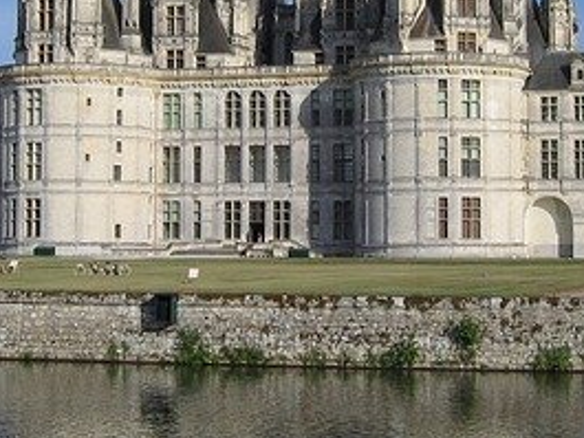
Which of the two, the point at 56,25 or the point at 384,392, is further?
the point at 56,25

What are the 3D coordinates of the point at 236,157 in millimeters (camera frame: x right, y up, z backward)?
(-2591, 2907, -79685)

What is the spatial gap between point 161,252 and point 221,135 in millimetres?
6327

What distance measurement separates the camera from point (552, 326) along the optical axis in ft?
126

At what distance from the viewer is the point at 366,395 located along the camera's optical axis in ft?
117

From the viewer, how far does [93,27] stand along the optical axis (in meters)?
77.8

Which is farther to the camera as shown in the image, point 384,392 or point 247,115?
point 247,115

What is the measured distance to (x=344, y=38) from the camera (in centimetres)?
7808

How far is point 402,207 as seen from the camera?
7240cm

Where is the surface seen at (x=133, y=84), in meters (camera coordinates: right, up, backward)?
(-7.40, 6.27, -78.87)

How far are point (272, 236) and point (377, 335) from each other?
39680mm

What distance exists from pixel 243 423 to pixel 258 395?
394 cm

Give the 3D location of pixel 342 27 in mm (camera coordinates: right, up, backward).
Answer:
(2352, 8894, -78236)

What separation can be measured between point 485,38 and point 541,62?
233 inches

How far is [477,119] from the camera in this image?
72.6 metres

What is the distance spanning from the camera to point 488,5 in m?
73.3

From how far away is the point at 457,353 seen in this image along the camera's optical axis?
1539 inches

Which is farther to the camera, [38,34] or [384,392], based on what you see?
[38,34]

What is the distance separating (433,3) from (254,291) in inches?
1303

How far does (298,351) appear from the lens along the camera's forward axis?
40.2m

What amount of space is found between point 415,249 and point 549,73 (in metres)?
11.7
